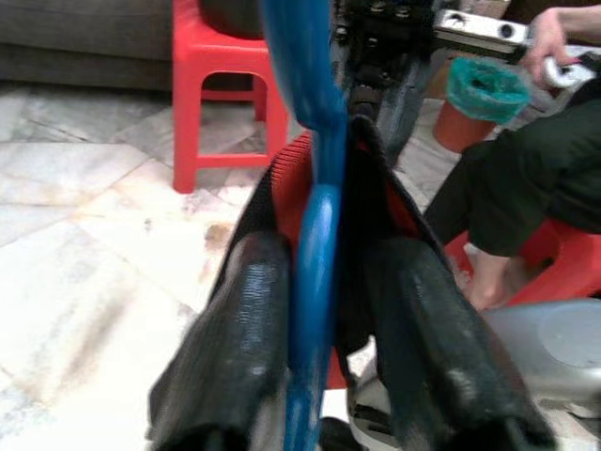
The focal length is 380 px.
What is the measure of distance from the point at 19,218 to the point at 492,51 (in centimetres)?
113.7

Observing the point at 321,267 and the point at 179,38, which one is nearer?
the point at 321,267

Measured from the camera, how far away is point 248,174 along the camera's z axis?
121.3 centimetres

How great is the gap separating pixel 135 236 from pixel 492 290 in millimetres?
918

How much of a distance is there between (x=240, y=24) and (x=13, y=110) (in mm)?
831

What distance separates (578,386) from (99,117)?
1.372 meters

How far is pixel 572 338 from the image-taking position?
0.256 meters

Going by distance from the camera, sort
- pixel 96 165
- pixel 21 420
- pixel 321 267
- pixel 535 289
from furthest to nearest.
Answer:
pixel 96 165 → pixel 535 289 → pixel 21 420 → pixel 321 267

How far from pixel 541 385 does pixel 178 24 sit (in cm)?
98.3

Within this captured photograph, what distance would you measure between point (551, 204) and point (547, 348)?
23.35 inches

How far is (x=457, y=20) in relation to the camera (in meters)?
0.164

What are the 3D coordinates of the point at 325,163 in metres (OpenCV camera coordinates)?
(0.005, -0.014, 0.085)

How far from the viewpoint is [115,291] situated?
894mm

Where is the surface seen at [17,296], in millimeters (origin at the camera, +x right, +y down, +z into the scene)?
(-646, 160, 846)

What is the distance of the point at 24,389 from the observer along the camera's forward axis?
74.3cm

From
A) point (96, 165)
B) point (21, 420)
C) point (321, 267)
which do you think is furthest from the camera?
point (96, 165)

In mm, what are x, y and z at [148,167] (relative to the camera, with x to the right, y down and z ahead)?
(-470, -173, 1142)

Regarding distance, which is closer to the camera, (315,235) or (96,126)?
(315,235)

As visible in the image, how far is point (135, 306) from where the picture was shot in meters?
0.883

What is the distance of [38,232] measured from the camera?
0.946 meters

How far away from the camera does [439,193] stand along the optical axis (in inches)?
35.84

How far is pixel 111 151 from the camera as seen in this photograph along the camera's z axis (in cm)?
115.1
